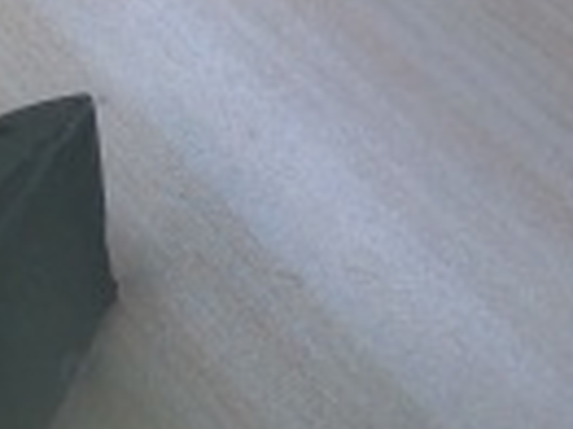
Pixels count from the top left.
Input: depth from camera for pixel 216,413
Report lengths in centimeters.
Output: 10.4
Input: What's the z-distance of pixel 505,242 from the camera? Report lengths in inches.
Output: 4.2
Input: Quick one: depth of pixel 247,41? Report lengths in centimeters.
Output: 11.9
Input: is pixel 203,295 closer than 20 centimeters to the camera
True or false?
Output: True.
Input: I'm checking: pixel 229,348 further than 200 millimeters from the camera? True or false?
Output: False.
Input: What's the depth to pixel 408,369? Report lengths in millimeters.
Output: 103
